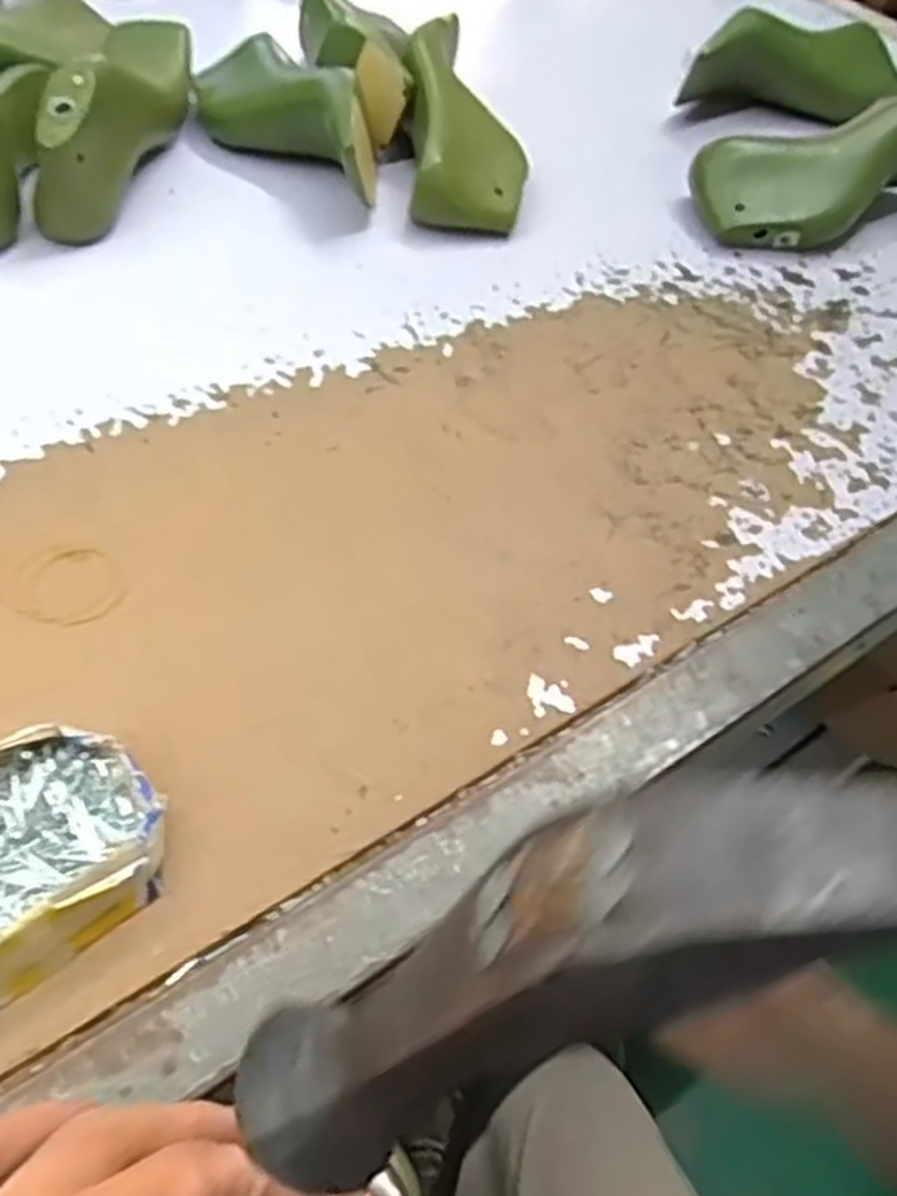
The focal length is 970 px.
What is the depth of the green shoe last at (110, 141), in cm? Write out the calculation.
Endpoints: (184, 24), (38, 231)
Actual span ≈ 17.9 cm
Span in pixels = √((184 − 38)² + (231 − 24)²) = 253 px
Distance from the camera = focal length × actual span / span in pixels = 970 × 17.9 / 253 = 68.6 cm
